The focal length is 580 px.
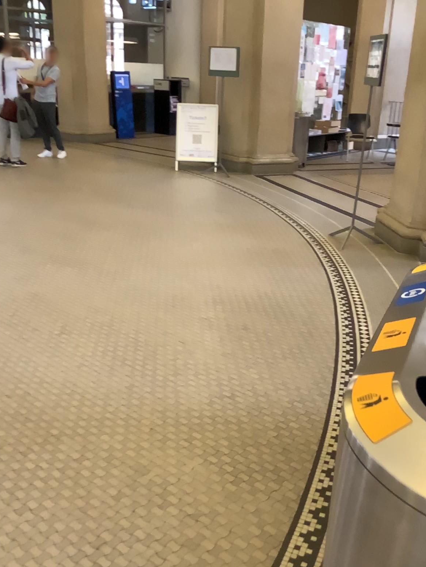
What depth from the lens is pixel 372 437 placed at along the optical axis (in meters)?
0.85

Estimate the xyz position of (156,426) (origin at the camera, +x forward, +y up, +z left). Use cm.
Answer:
(257, -64, 25)

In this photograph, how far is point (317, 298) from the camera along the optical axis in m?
4.04

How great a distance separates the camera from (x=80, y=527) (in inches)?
78.4

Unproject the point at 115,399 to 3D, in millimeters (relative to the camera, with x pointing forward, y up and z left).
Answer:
(2767, -556, 464)

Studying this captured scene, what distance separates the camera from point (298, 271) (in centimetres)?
455

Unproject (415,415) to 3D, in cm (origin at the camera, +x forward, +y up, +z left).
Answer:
(87, -20, -31)

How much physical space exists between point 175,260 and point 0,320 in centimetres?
159

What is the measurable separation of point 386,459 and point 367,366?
279mm

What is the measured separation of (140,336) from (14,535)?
5.16 ft

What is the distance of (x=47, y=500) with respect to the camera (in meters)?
2.11

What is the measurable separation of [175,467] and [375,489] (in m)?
1.60

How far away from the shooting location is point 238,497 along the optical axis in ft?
7.08

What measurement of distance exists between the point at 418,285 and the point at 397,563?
795 mm

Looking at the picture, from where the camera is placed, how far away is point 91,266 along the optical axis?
15.0 ft

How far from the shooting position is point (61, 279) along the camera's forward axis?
168 inches

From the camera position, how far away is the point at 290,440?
8.17ft

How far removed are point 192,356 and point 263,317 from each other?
70 centimetres
